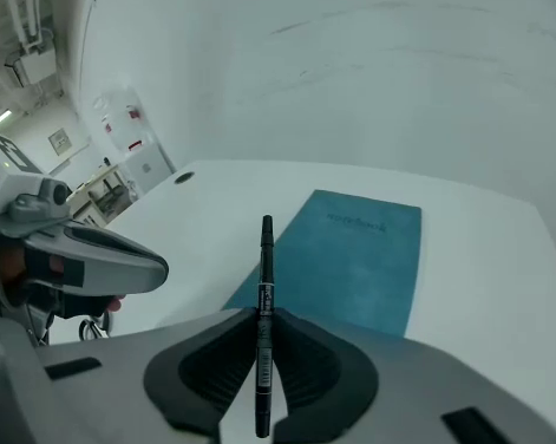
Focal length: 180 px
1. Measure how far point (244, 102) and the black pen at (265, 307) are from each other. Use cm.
About 66.1cm.
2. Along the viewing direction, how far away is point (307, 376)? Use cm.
It's about 7.2cm away.
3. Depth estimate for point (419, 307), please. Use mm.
Its depth is about 133mm.
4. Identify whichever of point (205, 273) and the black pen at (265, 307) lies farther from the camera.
The more distant is point (205, 273).
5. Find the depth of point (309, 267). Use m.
Close to 0.178m.
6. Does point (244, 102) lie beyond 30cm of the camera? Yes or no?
Yes
